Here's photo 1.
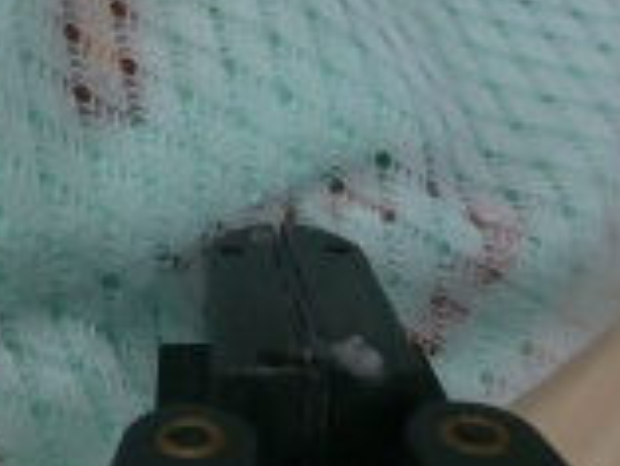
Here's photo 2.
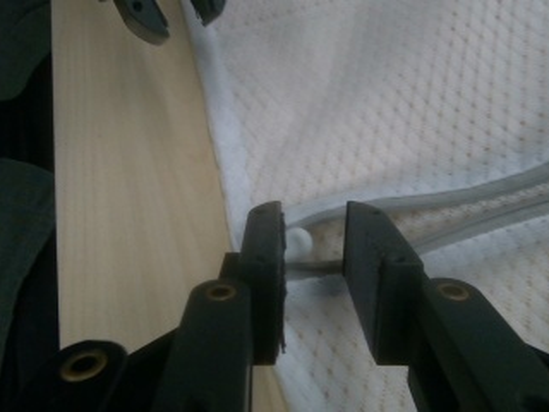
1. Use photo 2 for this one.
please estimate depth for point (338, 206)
5.3 inches.
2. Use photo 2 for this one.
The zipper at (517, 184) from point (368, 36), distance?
3.5 inches.
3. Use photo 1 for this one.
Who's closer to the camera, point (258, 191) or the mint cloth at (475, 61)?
Point (258, 191).
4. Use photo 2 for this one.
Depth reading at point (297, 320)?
5.3 inches.
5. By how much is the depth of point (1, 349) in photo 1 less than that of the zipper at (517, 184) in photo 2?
1.5 inches.
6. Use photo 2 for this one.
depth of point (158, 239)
5.9 inches.
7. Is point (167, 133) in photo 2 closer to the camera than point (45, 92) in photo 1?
No.
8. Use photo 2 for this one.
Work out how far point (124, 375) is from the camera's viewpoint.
2.2 inches.
